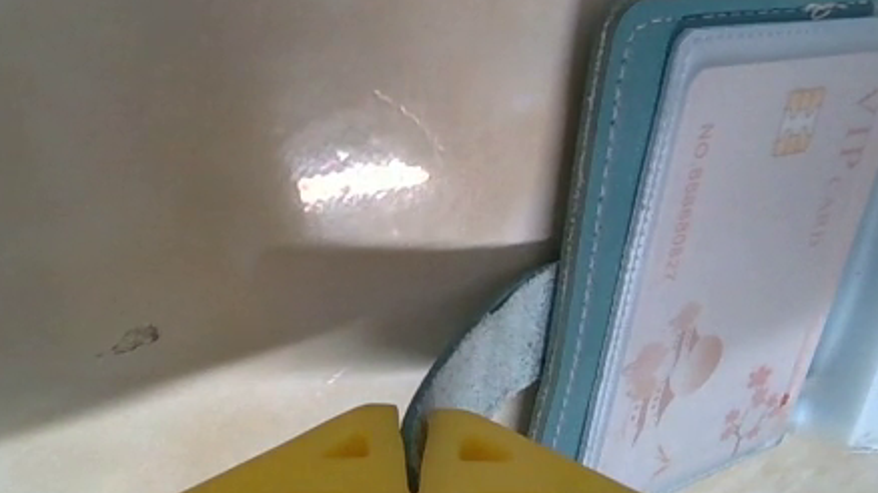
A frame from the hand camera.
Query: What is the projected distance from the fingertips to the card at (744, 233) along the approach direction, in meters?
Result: 0.044 m
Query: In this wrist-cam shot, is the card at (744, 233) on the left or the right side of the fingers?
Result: right
